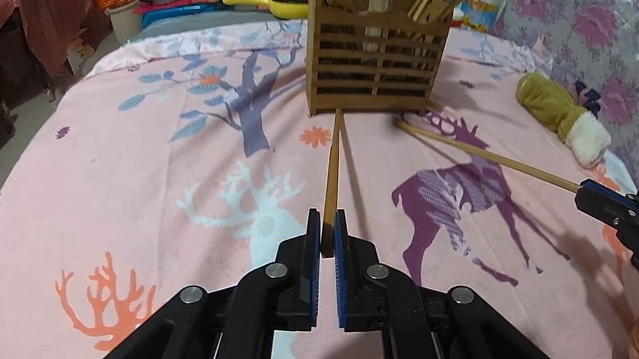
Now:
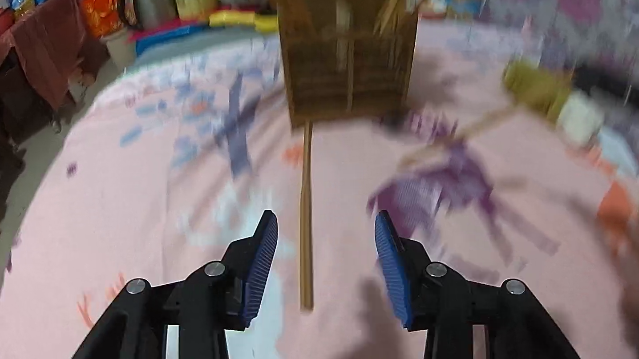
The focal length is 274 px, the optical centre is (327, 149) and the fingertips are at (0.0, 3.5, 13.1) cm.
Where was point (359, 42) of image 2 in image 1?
[392, 29]
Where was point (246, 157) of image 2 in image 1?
[261, 136]
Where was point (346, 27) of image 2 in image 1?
[381, 10]
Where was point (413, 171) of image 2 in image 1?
[436, 170]
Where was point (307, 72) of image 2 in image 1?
[334, 54]
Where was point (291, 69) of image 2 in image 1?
[321, 47]
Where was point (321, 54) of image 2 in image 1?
[351, 37]
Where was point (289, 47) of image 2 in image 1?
[320, 24]
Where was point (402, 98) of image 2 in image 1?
[426, 95]
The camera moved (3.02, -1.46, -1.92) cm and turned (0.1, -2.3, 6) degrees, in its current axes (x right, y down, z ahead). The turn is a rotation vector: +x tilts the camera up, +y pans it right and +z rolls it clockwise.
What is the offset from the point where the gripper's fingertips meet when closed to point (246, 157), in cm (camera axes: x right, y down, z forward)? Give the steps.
In image 1: (261, 136)
Lens distortion: small
With the camera's turn undone = (261, 136) rotated by (-0.1, 2.3, -6) degrees = (272, 143)
Parallax in x = 272 − 246 = 26 px
Pixels from centre = 272 − 327 = -55 px
Depth = (focal length × move right − pixels from centre × move ahead) / parallax = (274 × 3.02 − (-55) × (-1.92)) / 26 = (827.48 − 105.6) / 26 = 721.88 / 26 = 27.8 cm
Right of the camera ≈ -8.4 cm
Down from the camera ≈ 0.9 cm
From the fingertips = (right, down, depth) − fingertips = (-8.4, 0.9, 27.8) − (0.0, 3.5, 13.1) = (-8.4, -2.6, 14.7) cm
Would closing now pinch that exact spot? no
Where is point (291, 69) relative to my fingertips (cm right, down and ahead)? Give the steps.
In image 1: (321, 47)
Lens distortion: small
With the camera's turn undone = (321, 47) rotated by (-0.1, 2.3, -6) degrees = (321, 48)
Parallax in x = 321 − 291 = 30 px
Pixels from centre = 321 − 327 = -6 px
Depth = (focal length × move right − pixels from centre × move ahead) / parallax = (274 × 3.02 − (-6) × (-1.92)) / 30 = (827.48 − 11.52) / 30 = 815.96 / 30 = 27.2 cm
Right of the camera ≈ -3.7 cm
Down from the camera ≈ -8.2 cm
From the fingertips = (right, down, depth) − fingertips = (-3.7, -8.2, 27.2) − (0.0, 3.5, 13.1) = (-3.7, -11.7, 14.1) cm
Would closing now pinch that exact spot? no
